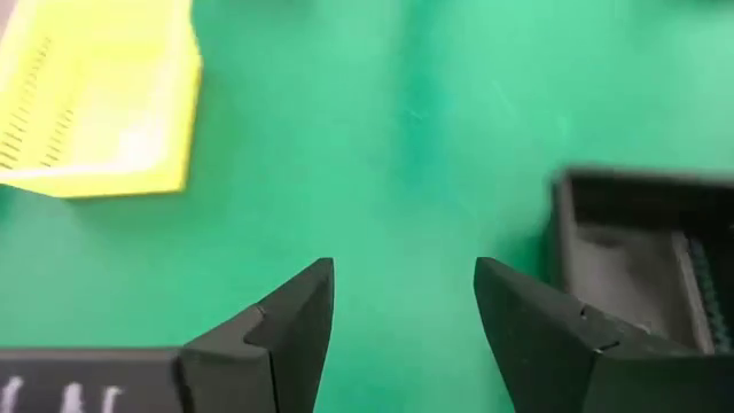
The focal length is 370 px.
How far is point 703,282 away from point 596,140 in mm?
120

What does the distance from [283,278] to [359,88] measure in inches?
6.58

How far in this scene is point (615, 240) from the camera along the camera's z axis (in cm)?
24.8

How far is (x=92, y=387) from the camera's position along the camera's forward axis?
35 millimetres

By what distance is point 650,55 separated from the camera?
31.8 cm

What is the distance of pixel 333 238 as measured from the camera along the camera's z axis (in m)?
0.257

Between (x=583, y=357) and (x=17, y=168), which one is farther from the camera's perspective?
(x=17, y=168)

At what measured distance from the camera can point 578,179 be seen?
0.692 ft

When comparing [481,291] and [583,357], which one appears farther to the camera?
[481,291]

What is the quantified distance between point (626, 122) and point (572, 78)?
0.056 metres

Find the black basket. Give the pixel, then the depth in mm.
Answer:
(642, 264), 243 mm

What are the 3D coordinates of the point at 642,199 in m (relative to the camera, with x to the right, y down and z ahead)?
(0.161, -0.005, 0.216)

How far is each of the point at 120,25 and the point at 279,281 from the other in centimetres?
24.6

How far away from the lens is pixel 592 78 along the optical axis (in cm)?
31.0

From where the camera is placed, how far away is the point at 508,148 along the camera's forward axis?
0.932 feet

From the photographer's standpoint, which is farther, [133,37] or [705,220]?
[133,37]

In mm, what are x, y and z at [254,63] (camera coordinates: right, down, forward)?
(-101, -127, 324)

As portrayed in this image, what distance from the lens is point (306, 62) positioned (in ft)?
1.061
